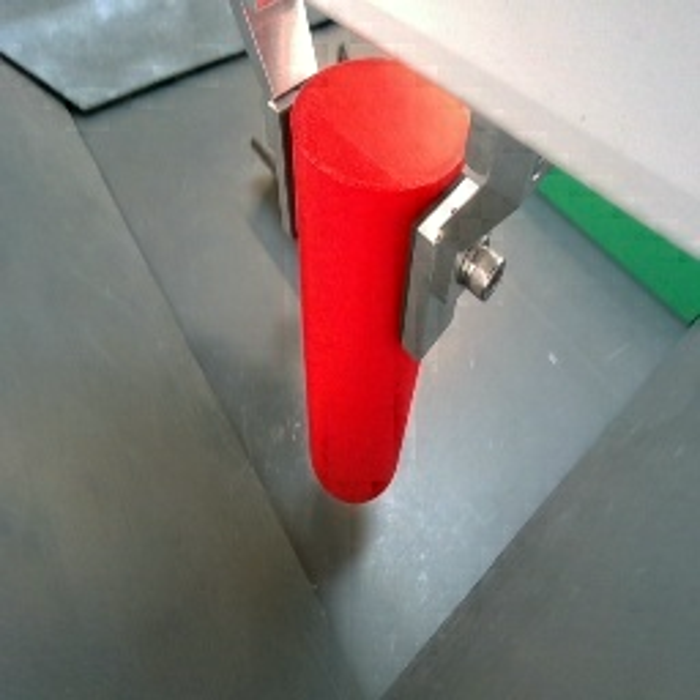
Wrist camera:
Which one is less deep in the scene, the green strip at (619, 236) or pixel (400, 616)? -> Pixel (400, 616), I think.
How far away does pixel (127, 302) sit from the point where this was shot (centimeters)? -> 29.5 centimeters.
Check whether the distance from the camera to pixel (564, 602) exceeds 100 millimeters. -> Yes
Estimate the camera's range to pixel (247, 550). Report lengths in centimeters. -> 22.7 centimeters or so.
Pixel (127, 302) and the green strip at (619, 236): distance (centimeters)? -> 41.0 centimeters or so.
